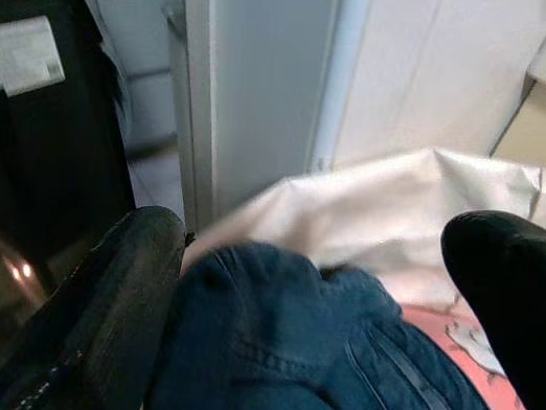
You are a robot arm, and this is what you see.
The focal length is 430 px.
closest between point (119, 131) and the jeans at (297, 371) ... The jeans at (297, 371)
